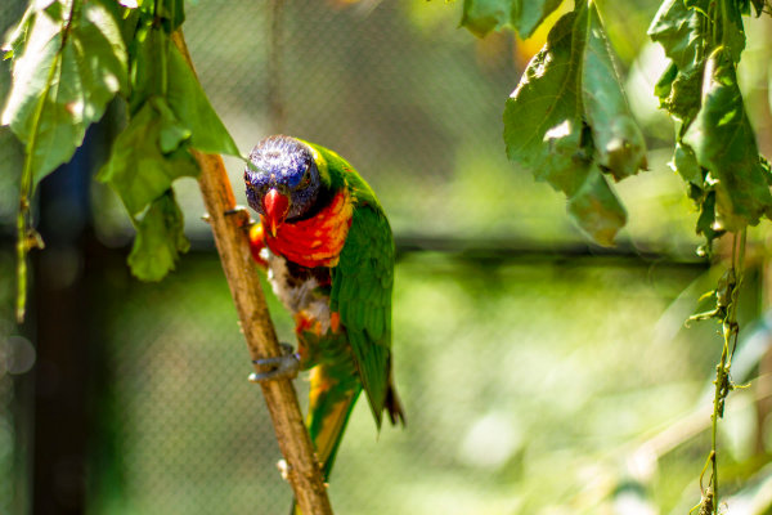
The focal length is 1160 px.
Question: Is the breadth of the sunlit leaf located at (148, 157) smaller than 10 centimetres? True or false?
Answer: True

Question: Tell me the distance between the camera and the sunlit leaf located at (148, 157). Measure in cm.
Answer: About 63.9 centimetres

